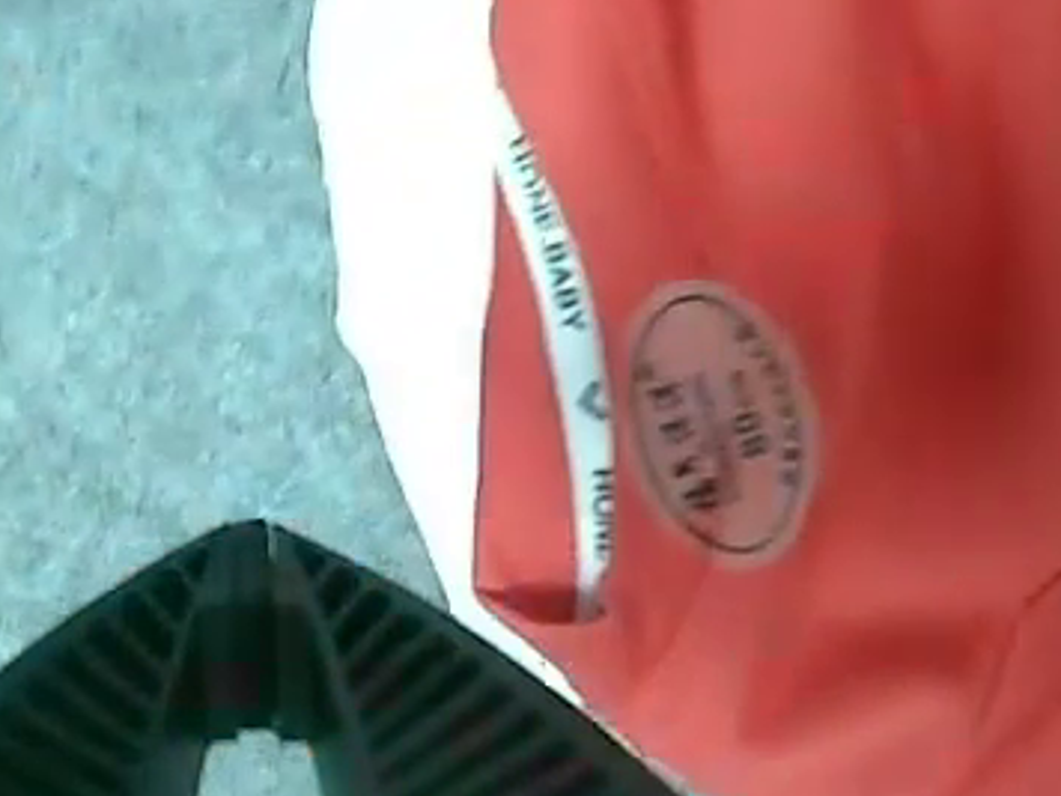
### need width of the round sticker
Somewhere near 2.4 centimeters.

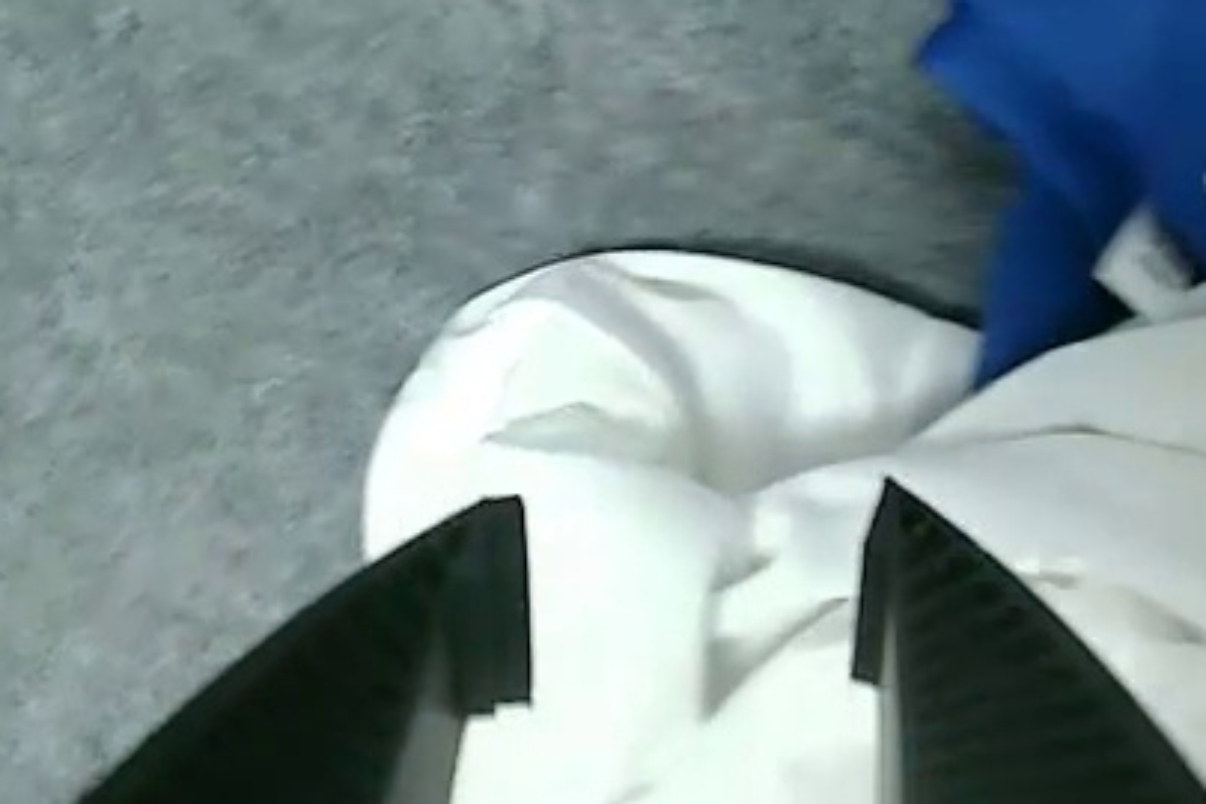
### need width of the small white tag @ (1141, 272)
Somewhere near 1.3 centimeters.

